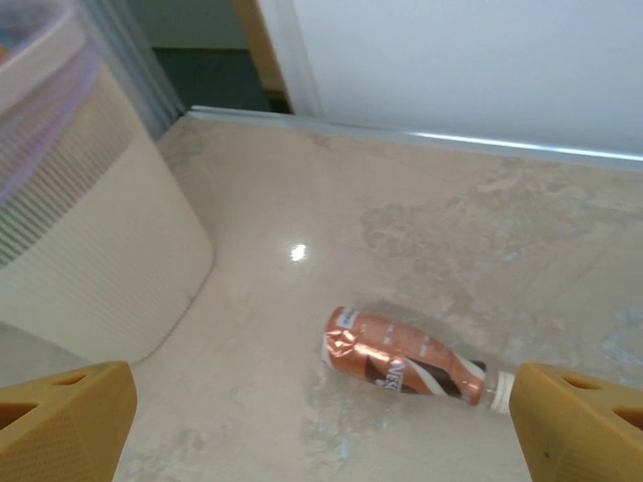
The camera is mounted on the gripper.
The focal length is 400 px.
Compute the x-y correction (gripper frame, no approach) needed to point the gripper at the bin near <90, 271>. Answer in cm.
You'd move 20 centimetres to the left and 11 centimetres down.
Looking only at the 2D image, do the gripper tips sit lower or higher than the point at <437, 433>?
In the 2D image, the gripper tips appear higher than the point at <437, 433>.
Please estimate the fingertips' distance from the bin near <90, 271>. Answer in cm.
Looks like 32 centimetres.
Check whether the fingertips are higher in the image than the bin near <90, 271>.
No.
